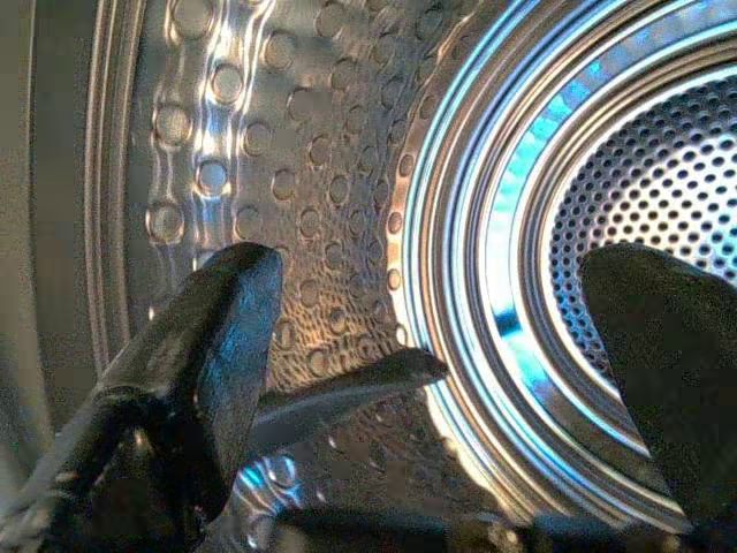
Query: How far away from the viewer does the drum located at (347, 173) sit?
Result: About 44.9 cm from the camera.
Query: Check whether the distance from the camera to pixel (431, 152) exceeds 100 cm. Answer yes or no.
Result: no
